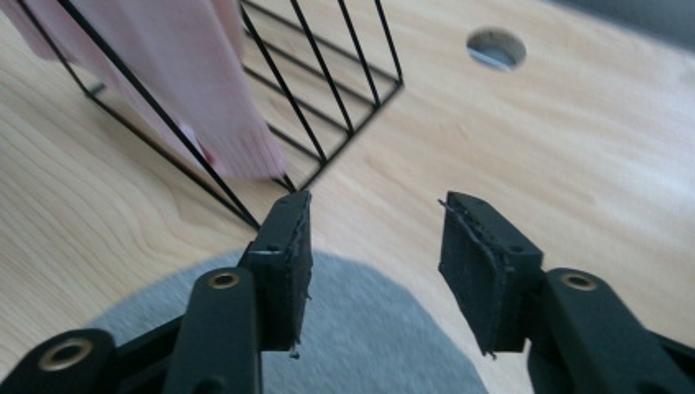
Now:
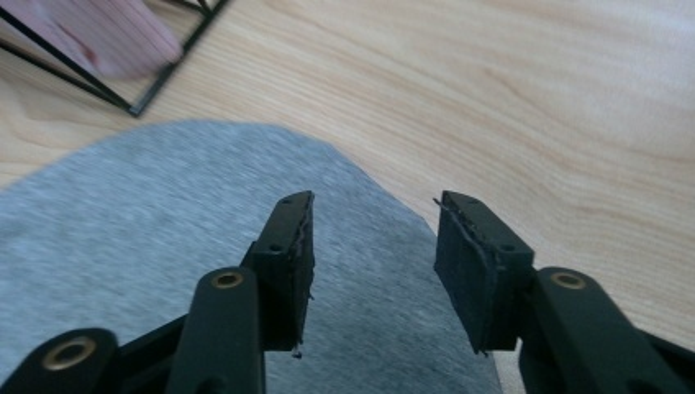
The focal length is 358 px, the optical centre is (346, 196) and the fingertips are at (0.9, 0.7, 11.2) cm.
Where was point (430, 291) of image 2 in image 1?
out of view
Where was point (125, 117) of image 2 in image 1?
[252, 232]
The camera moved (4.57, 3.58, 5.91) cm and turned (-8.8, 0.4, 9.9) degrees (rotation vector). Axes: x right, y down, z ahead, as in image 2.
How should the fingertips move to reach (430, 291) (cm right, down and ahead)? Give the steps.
In image 1: out of view, so can't triangulate
Estimated depth ≈ 12.4 cm
Right of the camera = (x - centre x) · depth / focal length = (430 - 346) · 12.4 / 358 = 2.9 cm
Down from the camera = (y - centre y) · depth / focal length = (291 - 196) · 12.4 / 358 = 3.3 cm
Offset = (right, down, depth) - fingertips = (2.9, 3.3, 12.4) - (0.9, 0.7, 11.2) = (2.0, 2.6, 1.2) cm
Between the fingers? no
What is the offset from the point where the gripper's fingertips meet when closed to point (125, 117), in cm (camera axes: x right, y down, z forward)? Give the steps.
In image 1: (252, 232)
Lens distortion: small
Without the rotation = (252, 232) rotated by (8.8, -0.4, -9.9) degrees = (253, 193)
Shift in x = 253 - 125 = 128 px
Pixels from centre = 253 - 346 = -93 px
Depth = (focal length · move right - pixels from centre · move ahead) / shift = (358 · 4.57 - (-93) · 5.91) / 128 = (1636.06 - (-549.63)) / 128 = 2185.69 / 128 = 17.1 cm
Right of the camera = (x - centre x) · depth / focal length = (125 - 346) · 17.1 / 358 = -10.6 cm
Down from the camera = (y - centre y) · depth / focal length = (117 - 196) · 17.1 / 358 = -3.8 cm
Offset = (right, down, depth) - fingertips = (-10.6, -3.8, 17.1) - (0.9, 0.7, 11.2) = (-11.5, -4.5, 5.9) cm
Between the fingers? no
